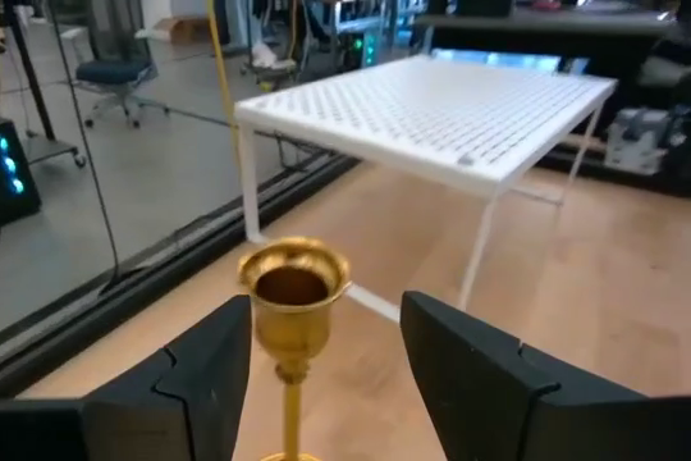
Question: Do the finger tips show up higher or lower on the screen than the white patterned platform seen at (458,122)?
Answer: lower

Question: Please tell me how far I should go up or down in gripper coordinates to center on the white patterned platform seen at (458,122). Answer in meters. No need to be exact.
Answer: 0.03 meters up

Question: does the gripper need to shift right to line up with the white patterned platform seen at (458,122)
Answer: yes

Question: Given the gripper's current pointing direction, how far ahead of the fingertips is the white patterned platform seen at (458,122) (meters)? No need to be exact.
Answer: 0.21 meters

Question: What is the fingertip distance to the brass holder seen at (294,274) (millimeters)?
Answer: 17 millimeters

